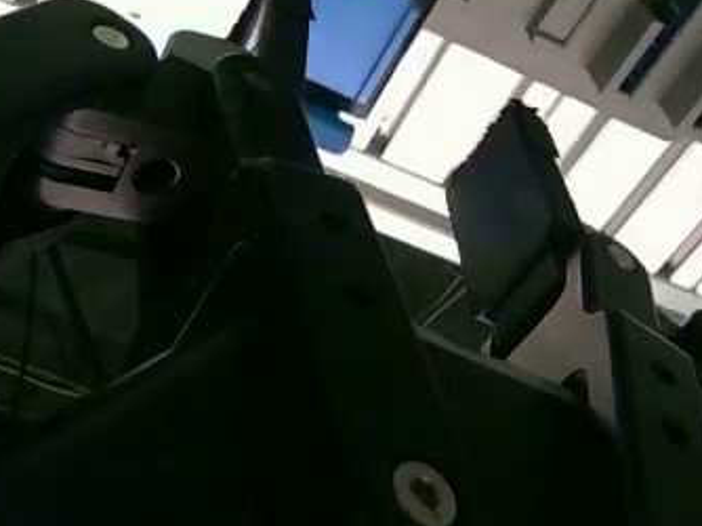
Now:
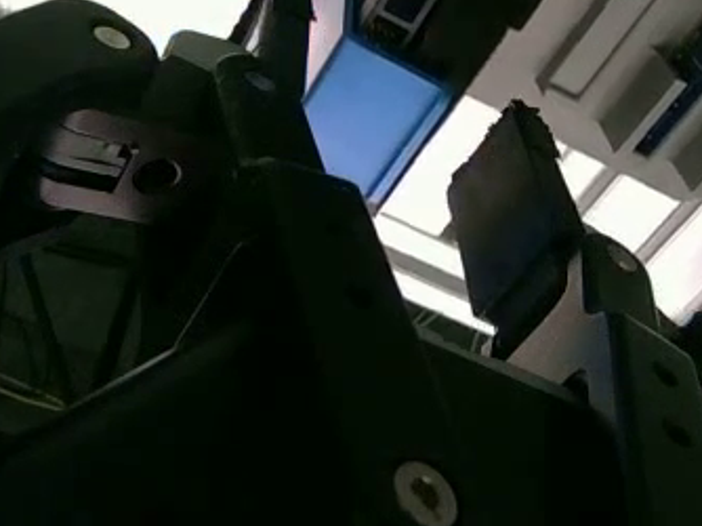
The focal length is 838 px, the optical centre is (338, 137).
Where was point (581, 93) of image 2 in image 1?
[567, 39]
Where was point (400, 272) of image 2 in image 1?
[408, 220]
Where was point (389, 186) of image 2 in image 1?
[374, 91]
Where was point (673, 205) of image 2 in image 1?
[662, 146]
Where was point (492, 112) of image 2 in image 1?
[487, 62]
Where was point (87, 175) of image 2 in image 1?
on the gripper
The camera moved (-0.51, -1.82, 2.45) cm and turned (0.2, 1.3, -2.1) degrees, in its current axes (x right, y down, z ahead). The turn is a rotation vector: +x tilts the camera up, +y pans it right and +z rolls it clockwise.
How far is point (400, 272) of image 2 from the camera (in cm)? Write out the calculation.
In image 1: (408, 220)
Lens distortion: small
With the camera's turn undone = (408, 220) rotated by (-0.2, -1.3, 2.1) degrees = (386, 225)
Disparity in y = 225 - 272 = -47 px
Pixels from centre = 225 - 137 = 88 px
Depth = (focal length * move down - pixels from centre * move ahead) / disparity = (838 * (-1.82) - 88 * 2.45) / (-47) = (-1525.16 - 215.6) / (-47) = -1740.76 / (-47) = 37.0 cm
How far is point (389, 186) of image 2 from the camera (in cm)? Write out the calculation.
In image 1: (374, 91)
Lens distortion: small
With the camera's turn undone = (374, 91) rotated by (-0.2, -1.3, 2.1) degrees = (357, 95)
Disparity in y = 95 - 186 = -91 px
Pixels from centre = 95 - 137 = -42 px
Depth = (focal length * move down - pixels from centre * move ahead) / disparity = (838 * (-1.82) - (-42) * 2.45) / (-91) = (-1525.16 - (-102.9)) / (-91) = -1422.26 / (-91) = 15.6 cm
